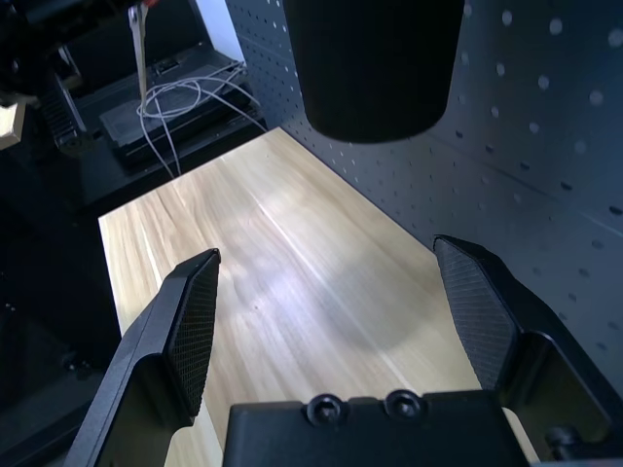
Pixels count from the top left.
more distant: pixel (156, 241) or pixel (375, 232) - pixel (156, 241)
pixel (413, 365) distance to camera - 26.9cm
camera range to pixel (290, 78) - 41.4cm
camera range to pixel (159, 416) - 8.6cm
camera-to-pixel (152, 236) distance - 42.9cm
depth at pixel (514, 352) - 8.1cm
